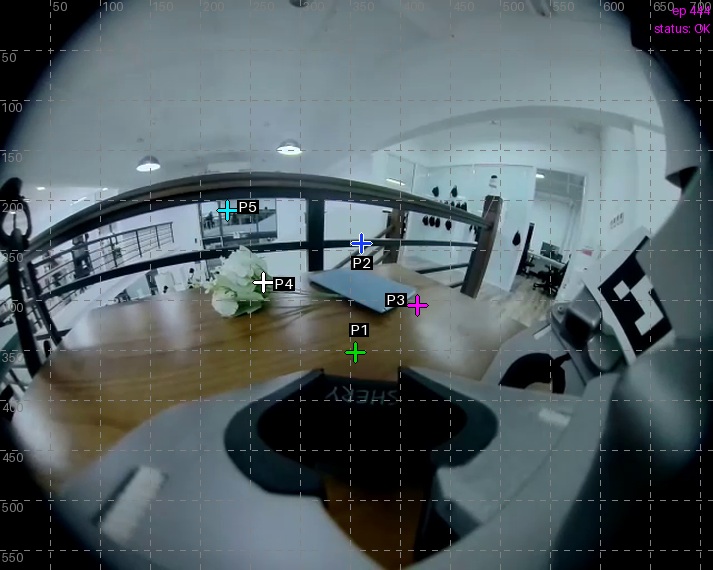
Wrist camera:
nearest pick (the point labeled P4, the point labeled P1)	the point labeled P1
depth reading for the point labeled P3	32.8 centimeters
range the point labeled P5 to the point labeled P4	612.0 centimeters
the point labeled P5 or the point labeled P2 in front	the point labeled P2
